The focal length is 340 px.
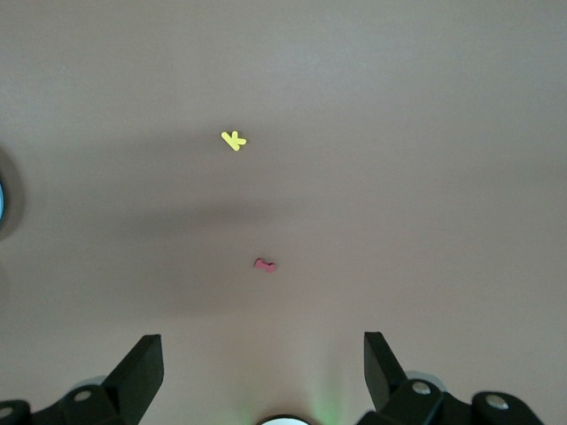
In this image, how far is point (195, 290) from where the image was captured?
1.922 feet

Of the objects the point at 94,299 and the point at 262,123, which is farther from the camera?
the point at 94,299

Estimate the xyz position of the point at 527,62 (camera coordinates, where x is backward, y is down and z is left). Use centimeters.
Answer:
(-49.1, -21.9, -35.0)

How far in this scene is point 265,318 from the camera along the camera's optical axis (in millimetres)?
611

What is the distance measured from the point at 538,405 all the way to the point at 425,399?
33.89 inches

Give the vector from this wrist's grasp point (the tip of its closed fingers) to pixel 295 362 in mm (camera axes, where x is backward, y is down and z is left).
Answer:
(-483, 222, -30)

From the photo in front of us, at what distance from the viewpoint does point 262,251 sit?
1.864ft

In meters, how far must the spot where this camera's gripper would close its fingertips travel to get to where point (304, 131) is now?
0.392

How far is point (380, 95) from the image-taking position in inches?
19.56

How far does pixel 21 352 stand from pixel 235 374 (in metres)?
0.384

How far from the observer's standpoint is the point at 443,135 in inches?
20.45

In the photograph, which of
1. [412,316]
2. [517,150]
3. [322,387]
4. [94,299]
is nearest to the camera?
[517,150]

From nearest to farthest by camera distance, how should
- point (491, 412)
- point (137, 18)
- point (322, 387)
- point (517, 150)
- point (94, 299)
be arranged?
point (491, 412) < point (137, 18) < point (517, 150) < point (94, 299) < point (322, 387)

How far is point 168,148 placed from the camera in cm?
50.6

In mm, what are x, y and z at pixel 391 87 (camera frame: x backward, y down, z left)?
(-494, -184, -153)

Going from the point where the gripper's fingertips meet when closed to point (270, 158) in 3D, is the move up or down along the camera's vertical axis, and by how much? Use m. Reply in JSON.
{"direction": "up", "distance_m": 0.144}

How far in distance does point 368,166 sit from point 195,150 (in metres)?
0.263

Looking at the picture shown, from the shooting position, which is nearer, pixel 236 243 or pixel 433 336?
pixel 236 243

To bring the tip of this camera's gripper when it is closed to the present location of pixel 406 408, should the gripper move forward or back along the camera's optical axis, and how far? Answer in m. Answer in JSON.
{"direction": "back", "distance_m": 0.069}

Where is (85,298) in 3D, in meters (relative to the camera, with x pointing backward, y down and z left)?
(-0.581, 0.145, 0.342)

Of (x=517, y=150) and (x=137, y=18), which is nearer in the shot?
(x=137, y=18)

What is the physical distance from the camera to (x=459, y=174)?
1.777 feet

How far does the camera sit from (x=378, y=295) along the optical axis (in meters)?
0.607

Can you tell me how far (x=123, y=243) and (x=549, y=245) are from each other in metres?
0.723

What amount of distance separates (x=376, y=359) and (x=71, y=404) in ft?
0.327

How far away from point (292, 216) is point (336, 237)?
0.082 metres

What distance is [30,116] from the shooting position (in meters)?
0.483
